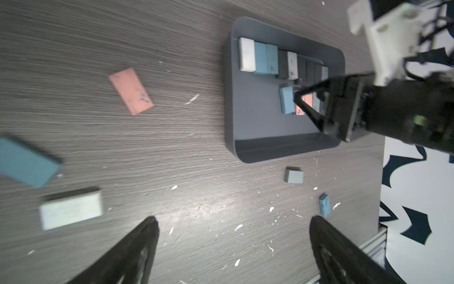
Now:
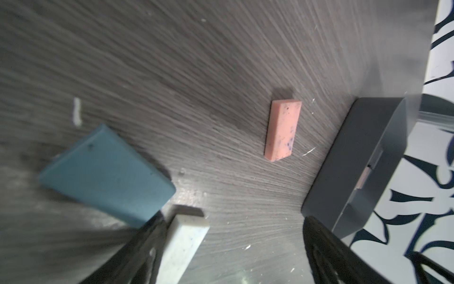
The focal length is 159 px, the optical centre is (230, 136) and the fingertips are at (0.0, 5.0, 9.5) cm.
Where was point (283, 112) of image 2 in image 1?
[116, 80]
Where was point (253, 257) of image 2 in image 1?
[189, 196]
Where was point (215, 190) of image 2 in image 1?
[100, 147]
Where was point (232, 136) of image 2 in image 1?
[91, 109]
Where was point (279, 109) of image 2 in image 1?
[111, 80]
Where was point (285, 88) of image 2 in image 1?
[119, 66]
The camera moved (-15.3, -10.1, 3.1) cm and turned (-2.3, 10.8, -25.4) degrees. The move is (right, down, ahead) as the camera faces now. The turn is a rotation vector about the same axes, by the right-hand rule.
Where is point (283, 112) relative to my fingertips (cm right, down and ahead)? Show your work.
Match in image 1: (116, 80)
Lens distortion: small
Corrected for the turn = (116, 80) rotated by (2.3, -10.8, 25.4) degrees = (107, 4)
Parallax in x = 107 − 283 = -176 px
Pixels from centre = 107 − 230 = -123 px
Depth = (focal length × move right − pixels from centre × move ahead) / parallax = (159 × (-15.3) − (-123) × 3.1) / (-176) = (-2432.7 − (-381.3)) / (-176) = -2051.4 / (-176) = 11.7 cm
Right of the camera = (x − centre x) × depth / focal length = (283 − 230) × 11.7 / 159 = 3.9 cm
Down from the camera = (y − centre y) × depth / focal length = (112 − 136) × 11.7 / 159 = -1.8 cm
Offset = (right, down, depth) − fingertips = (3.9, -1.8, 11.7) − (0.0, 5.0, 9.5) = (3.9, -6.8, 2.2) cm
Between the fingers? no
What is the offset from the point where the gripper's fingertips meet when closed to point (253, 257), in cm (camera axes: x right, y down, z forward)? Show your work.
Match in image 1: (189, 196)
Lens distortion: small
Corrected for the turn = (189, 196) rotated by (2.3, -10.8, 25.4) degrees = (134, 162)
Parallax in x = 134 − 253 = -119 px
Pixels from centre = 134 − 230 = -96 px
Depth = (focal length × move right − pixels from centre × move ahead) / parallax = (159 × (-15.3) − (-96) × 3.1) / (-119) = (-2432.7 − (-297.6)) / (-119) = -2135.1 / (-119) = 17.9 cm
Right of the camera ≈ 2.6 cm
Down from the camera ≈ 12.7 cm
Offset = (right, down, depth) − fingertips = (2.6, 12.7, 17.9) − (0.0, 5.0, 9.5) = (2.6, 7.7, 8.4) cm
Between the fingers? no
